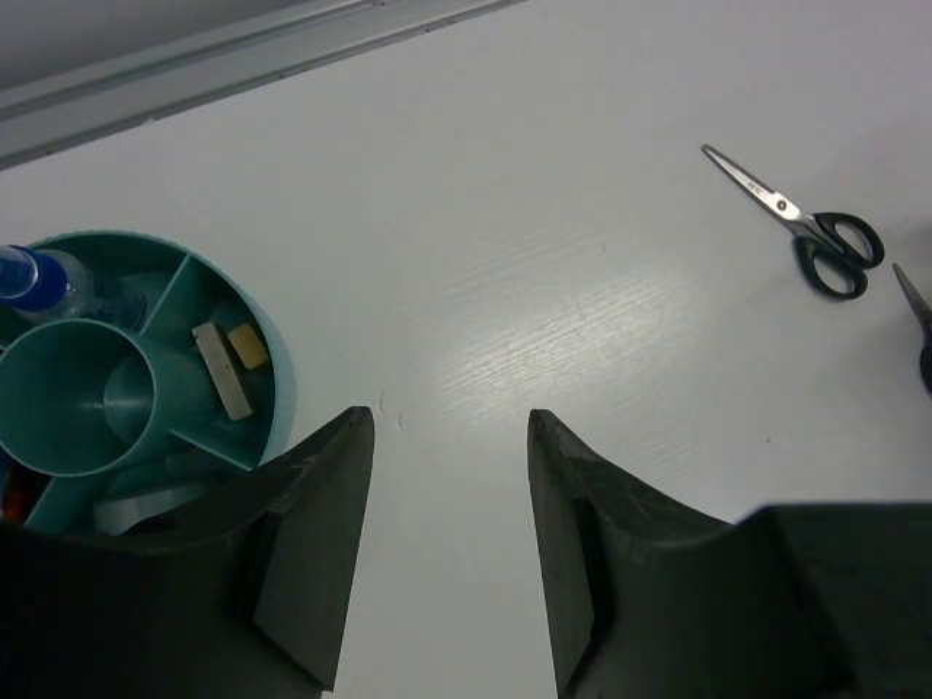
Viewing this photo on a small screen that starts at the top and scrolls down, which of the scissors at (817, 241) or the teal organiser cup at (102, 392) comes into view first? the scissors
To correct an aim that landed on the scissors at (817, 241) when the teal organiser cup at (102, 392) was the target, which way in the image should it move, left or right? left
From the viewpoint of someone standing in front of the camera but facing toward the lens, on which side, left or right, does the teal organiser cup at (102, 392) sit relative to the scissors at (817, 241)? right
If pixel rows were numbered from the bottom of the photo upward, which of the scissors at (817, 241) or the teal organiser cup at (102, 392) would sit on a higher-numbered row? the scissors
